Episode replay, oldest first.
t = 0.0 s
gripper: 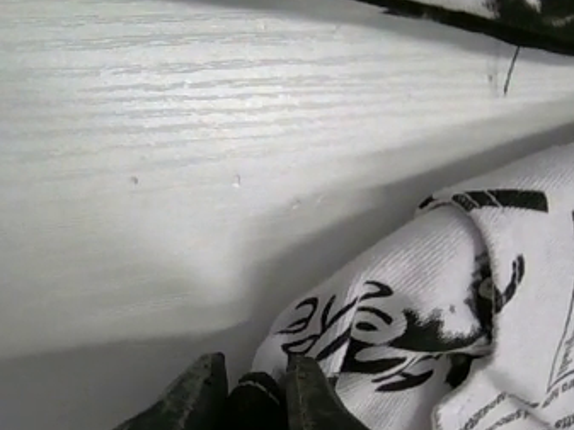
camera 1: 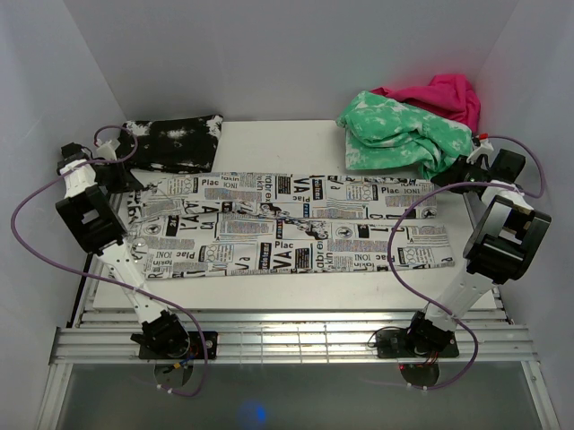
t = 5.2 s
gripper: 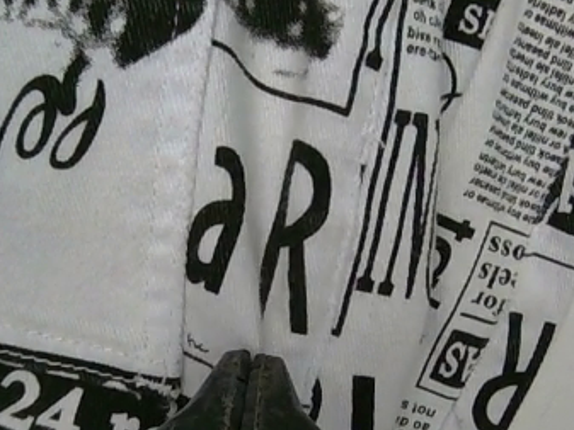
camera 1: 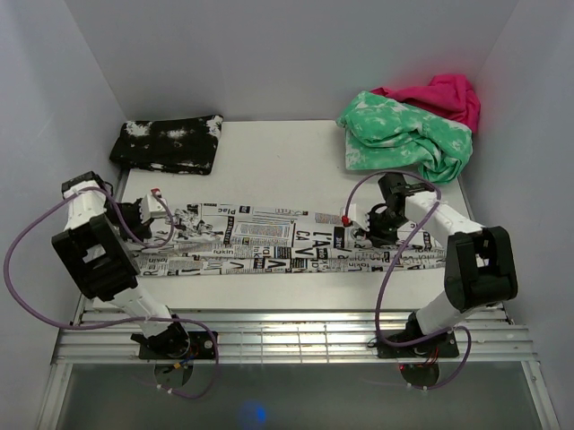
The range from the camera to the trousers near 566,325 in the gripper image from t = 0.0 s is eighteen centimetres.
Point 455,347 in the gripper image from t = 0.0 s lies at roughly sixteen centimetres from the camera.
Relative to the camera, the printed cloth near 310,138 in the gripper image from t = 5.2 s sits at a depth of eighteen centimetres.
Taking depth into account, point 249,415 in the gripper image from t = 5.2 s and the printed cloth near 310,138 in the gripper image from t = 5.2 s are nine centimetres apart.
